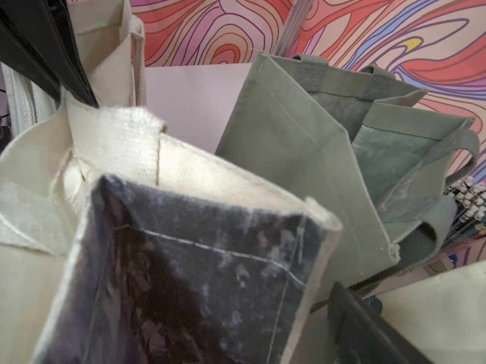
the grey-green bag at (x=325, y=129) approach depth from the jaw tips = 6.3in
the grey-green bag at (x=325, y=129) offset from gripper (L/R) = 4.0in to the right
